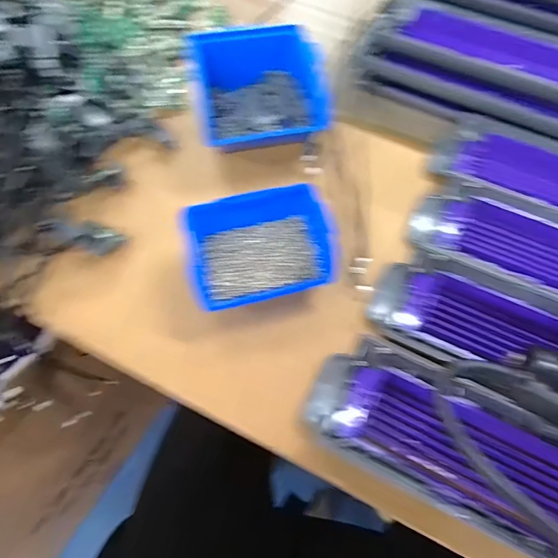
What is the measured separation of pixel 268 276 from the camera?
0.324 meters

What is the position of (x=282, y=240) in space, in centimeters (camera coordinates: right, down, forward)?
(0.4, -3.3, 33.6)

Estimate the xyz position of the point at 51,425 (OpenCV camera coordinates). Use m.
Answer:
(-0.340, 0.220, 0.628)

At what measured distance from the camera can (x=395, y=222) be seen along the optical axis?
362 mm

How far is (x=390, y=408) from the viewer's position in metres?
0.279

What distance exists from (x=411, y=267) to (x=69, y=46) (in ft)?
1.257

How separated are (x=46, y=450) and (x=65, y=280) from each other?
1.471 feet

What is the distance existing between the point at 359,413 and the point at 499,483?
0.314ft

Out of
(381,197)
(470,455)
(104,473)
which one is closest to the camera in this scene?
(470,455)

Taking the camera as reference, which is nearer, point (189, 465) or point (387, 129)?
point (387, 129)

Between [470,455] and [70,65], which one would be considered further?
[70,65]

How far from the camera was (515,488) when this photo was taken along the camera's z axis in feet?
0.813

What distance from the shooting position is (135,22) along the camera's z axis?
1.578 feet

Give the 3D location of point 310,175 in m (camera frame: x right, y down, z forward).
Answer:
(0.032, -0.102, 0.383)

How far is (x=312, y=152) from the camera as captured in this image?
395 millimetres

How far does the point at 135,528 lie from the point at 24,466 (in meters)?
0.217

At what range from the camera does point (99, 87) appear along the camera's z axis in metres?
0.401

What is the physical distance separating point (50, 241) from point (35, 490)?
1.737 ft

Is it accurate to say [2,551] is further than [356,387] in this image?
Yes

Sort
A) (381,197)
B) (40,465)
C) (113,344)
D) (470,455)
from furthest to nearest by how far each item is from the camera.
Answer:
(40,465)
(381,197)
(113,344)
(470,455)

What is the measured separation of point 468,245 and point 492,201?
1.72 inches

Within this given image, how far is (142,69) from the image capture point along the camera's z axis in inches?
17.43

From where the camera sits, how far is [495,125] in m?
0.385
